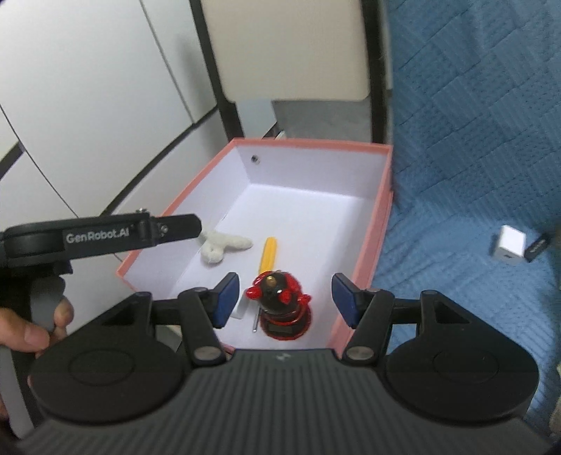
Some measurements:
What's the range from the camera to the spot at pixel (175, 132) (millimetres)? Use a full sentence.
The spot at pixel (175, 132) is at a depth of 555 millimetres.
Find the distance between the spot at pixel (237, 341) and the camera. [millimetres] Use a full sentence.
The spot at pixel (237, 341) is at a depth of 329 millimetres.
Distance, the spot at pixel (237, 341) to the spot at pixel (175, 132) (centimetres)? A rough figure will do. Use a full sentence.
In the real scene, the spot at pixel (237, 341) and the spot at pixel (175, 132) are separated by 49 centimetres, point to point.
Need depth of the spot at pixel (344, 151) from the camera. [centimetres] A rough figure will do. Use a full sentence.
Along the camera's viewing axis, the spot at pixel (344, 151) is 40 centimetres out.
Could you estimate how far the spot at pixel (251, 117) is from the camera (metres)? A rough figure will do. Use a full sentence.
The z-distance from the camera to the spot at pixel (251, 117) is 0.80 metres.
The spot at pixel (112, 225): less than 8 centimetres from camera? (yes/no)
No
